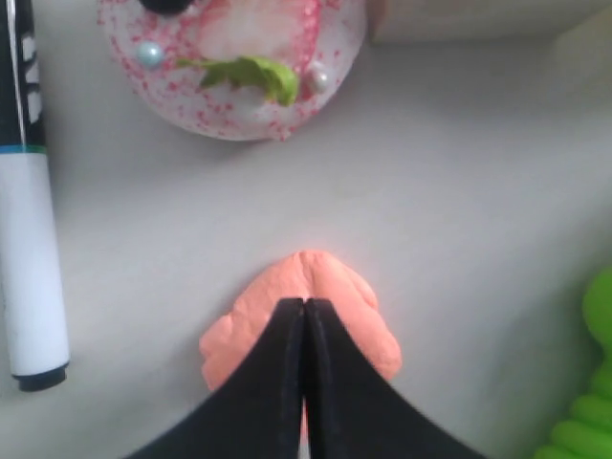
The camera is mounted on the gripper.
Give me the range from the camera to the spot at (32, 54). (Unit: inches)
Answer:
5.5in
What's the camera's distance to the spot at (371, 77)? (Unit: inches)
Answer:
5.9in
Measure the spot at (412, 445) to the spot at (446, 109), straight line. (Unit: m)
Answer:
0.113m
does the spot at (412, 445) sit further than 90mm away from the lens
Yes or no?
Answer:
No
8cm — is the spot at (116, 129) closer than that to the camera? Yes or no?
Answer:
No
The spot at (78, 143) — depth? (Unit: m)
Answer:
0.149m
